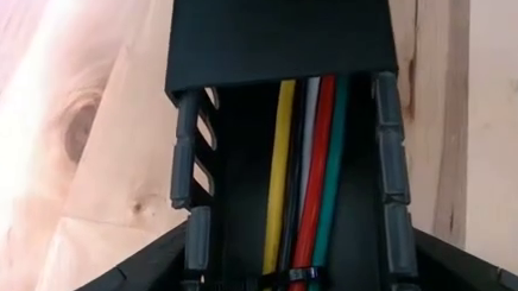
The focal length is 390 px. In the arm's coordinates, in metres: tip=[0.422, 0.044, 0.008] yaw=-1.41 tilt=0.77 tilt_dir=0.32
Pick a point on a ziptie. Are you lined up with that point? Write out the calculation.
Ziptie: pixel (279, 277)
Spot straight below the gripper: (299, 240)
Gap right in the image ≈ -0.005 m
Gap up in the image ≈ -0.010 m
Image right, in the arm's axes = (cos(yaw), sin(yaw)) = (cos(-1.41), sin(-1.41)) = (0.160, -0.987)
Image up, in the arm's axes = (-sin(yaw), cos(yaw)) = (0.987, 0.160)
Move = gap right × image right + gap up × image up = -0.005 × (0.160, -0.987) + (-0.010) × (0.987, 0.160) = (-0.011, 0.003) m
New position = tip + move = (0.422, 0.044) + (-0.011, 0.003) = (0.411, 0.047) m
Length of the move = √((-0.011)² + 0.003²) = 0.011 m
Lined up (within 0.02 m)? 0.011 < 0.02, so yes
